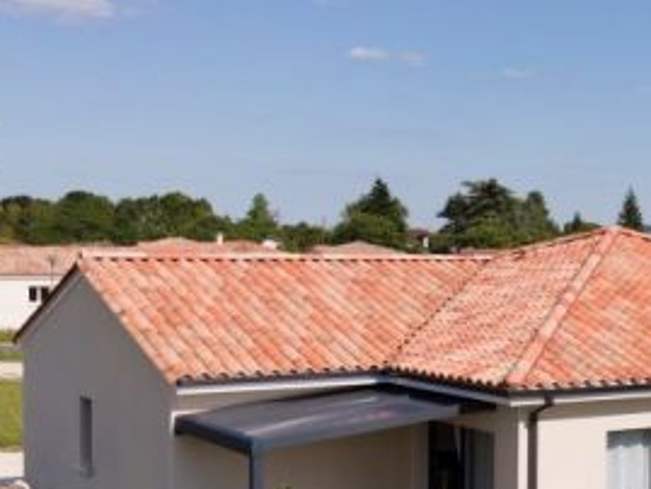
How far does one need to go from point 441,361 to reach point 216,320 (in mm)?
3185

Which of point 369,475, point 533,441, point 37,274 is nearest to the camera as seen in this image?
point 533,441

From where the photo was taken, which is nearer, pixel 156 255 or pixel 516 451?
pixel 516 451

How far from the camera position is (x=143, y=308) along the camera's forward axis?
16895 mm

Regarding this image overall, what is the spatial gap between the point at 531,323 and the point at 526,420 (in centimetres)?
259

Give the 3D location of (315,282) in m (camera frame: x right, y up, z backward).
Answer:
(-0.13, -0.56, -19.19)

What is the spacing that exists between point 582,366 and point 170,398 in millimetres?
4812

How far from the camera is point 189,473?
1529 centimetres

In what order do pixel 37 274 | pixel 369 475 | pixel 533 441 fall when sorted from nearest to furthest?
pixel 533 441 < pixel 369 475 < pixel 37 274

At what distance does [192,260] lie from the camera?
1917cm

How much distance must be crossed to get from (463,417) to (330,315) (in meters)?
3.65

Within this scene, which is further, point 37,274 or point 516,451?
point 37,274

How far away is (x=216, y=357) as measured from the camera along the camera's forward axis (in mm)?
15736

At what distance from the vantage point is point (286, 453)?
15.8 meters

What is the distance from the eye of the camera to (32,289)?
63.8m

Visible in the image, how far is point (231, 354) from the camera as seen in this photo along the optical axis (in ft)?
52.2

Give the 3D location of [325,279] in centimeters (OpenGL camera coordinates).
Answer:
(2, -53, -1938)

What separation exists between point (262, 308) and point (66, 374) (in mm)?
3285

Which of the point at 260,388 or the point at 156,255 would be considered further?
the point at 156,255

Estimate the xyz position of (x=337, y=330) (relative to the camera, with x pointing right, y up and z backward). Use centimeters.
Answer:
(17, -116, -1733)

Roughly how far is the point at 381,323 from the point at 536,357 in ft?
12.8

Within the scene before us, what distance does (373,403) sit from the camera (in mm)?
15195

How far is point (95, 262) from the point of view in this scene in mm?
18239
